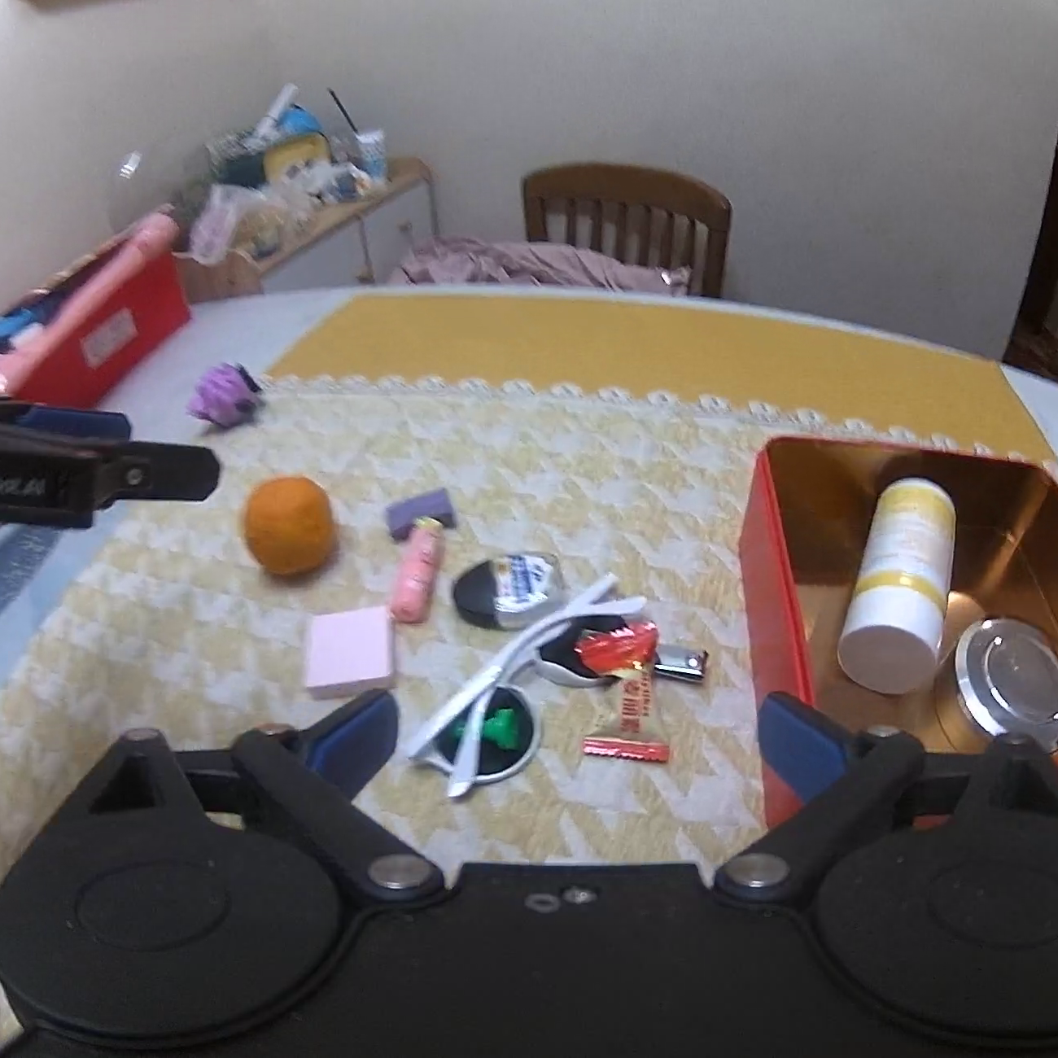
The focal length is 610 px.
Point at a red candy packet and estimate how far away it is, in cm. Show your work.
Location: (623, 652)
Opposite edges: (618, 629), (626, 759)
Apparent span = sqrt((626 - 618)**2 + (759 - 629)**2) = 130 px
Real span ~ 5.5 cm
Distance = focal length * real span / apparent span = 610 * 5.5 / 130 = 25.8 cm
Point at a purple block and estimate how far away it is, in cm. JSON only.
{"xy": [433, 504], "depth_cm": 32.3}
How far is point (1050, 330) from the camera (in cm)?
218.0
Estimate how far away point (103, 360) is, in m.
0.491
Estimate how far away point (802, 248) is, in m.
1.045
